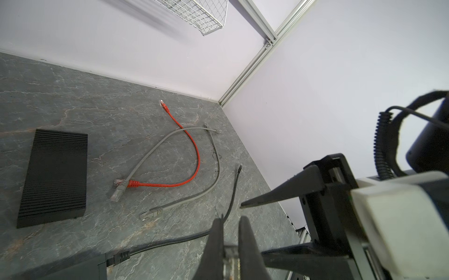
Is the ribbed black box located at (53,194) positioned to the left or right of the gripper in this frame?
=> Left
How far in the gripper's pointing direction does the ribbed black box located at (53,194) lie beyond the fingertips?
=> About 11.3 cm
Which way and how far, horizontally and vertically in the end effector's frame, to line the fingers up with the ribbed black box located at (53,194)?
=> Left by 25.1 cm and down by 8.5 cm
